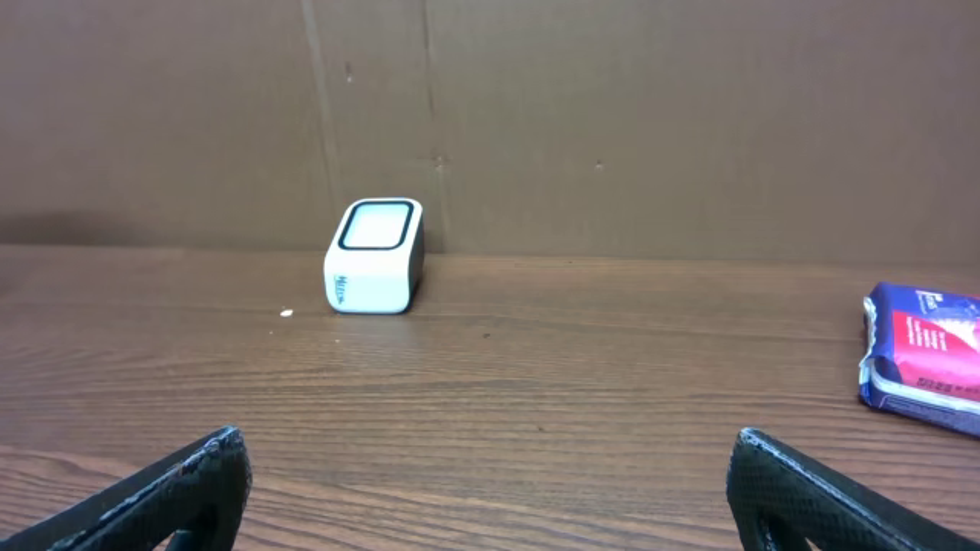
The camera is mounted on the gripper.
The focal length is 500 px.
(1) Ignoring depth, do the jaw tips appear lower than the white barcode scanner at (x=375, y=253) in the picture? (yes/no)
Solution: Yes.
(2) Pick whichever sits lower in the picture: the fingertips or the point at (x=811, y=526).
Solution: The point at (x=811, y=526).
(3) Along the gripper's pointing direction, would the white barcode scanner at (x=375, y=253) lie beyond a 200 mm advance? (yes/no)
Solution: Yes.
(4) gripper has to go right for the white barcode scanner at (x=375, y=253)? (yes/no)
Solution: No.
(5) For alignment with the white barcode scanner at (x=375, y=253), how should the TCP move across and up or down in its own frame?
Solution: Left 116 mm, then down 123 mm.
